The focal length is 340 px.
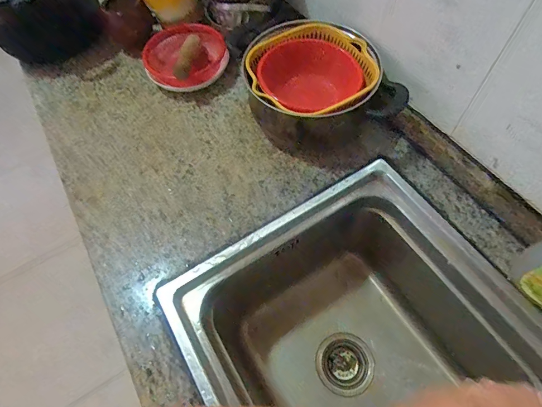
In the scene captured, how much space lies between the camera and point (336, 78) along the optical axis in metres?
0.62

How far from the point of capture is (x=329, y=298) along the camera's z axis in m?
0.70

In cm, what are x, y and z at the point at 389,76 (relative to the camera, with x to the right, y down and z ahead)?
(21.2, -22.7, 60.6)

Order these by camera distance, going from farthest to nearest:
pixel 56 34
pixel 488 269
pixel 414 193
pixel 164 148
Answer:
1. pixel 56 34
2. pixel 164 148
3. pixel 414 193
4. pixel 488 269

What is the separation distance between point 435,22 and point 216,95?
0.43 meters

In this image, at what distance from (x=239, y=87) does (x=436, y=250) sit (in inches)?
19.79

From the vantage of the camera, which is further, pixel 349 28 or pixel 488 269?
pixel 349 28

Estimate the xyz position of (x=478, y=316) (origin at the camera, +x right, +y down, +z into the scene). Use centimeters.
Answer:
(30.1, 16.4, 49.3)

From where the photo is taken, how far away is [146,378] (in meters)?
0.47

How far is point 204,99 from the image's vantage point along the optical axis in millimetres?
726

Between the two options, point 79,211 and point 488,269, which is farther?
point 79,211

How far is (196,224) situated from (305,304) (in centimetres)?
28.1

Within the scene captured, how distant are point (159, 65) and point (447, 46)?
1.837 ft

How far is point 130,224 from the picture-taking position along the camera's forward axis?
59.4 centimetres

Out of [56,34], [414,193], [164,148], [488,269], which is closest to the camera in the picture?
[488,269]

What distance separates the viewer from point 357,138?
24.55 inches

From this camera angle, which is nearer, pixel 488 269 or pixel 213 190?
pixel 488 269

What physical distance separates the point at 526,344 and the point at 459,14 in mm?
447

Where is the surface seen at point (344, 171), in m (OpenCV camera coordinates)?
(0.132, -0.058, 0.616)

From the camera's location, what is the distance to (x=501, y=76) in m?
0.45

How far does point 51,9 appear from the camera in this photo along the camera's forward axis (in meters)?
0.77

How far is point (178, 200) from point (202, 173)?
6.8 cm

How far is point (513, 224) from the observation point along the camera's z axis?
0.53 metres
